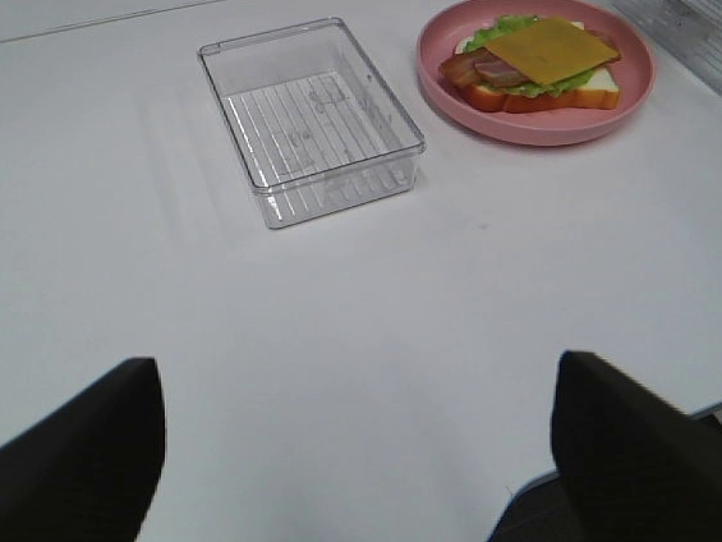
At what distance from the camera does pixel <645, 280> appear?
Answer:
0.443 m
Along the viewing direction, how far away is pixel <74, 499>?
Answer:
0.087 m
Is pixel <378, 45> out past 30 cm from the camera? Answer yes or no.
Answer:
yes
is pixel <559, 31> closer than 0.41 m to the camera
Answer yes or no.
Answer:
no
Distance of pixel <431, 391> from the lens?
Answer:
0.391 m
